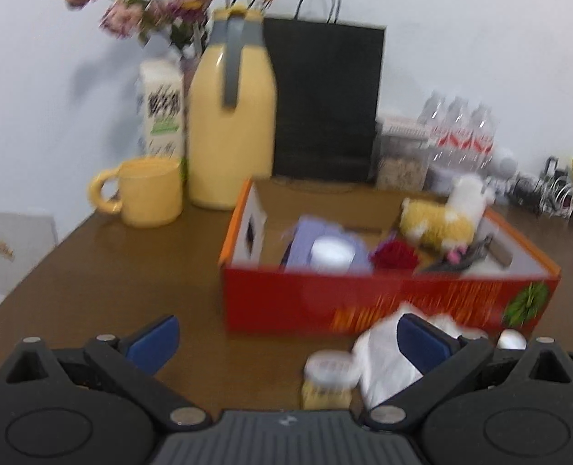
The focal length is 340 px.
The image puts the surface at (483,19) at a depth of 59.5 cm.
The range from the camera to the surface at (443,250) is 40.3 cm.
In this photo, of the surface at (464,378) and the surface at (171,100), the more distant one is the surface at (171,100).
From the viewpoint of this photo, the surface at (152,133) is 55.1 cm away.
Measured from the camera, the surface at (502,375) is 7.8 cm away.
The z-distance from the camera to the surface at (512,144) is 72.5 cm.
